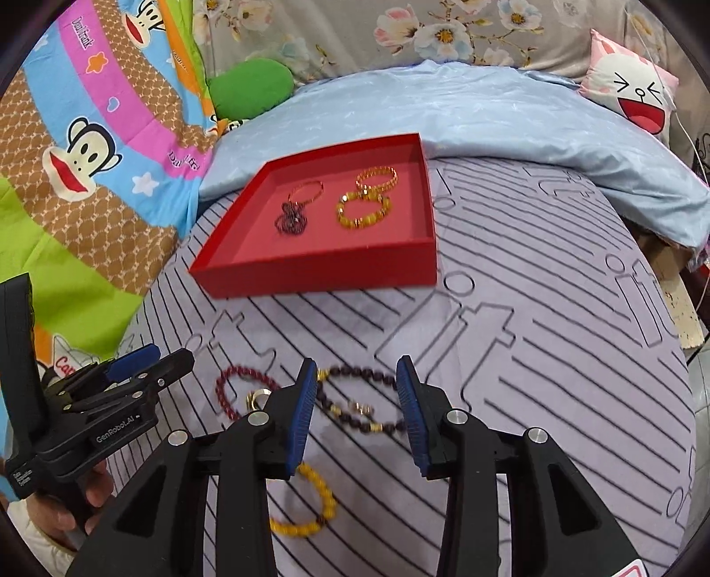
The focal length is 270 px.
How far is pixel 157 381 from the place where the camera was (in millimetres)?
134

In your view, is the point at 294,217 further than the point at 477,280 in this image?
Yes

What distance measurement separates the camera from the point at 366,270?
0.694 ft

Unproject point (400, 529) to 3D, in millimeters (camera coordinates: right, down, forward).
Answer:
(26, 137, 119)

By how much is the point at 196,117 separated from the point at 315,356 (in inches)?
31.55

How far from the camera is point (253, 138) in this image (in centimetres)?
55.1

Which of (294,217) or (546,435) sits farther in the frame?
(294,217)

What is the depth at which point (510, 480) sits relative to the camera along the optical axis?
60mm

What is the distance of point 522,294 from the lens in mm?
192

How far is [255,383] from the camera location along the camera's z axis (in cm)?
20.5

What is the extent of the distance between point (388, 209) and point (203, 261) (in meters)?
0.21

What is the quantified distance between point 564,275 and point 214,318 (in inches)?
13.43

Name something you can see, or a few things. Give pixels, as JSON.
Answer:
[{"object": "yellow bracelet", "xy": [310, 505]}, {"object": "small gold ring", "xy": [259, 398]}, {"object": "dark bracelet", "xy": [364, 410]}]

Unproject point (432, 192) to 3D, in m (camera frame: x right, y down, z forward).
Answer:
(0.090, -0.126, 0.300)

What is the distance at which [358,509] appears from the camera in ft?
0.44

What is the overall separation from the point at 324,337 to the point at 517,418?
0.15 m

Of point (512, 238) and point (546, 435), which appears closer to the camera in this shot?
point (546, 435)

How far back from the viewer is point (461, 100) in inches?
17.29
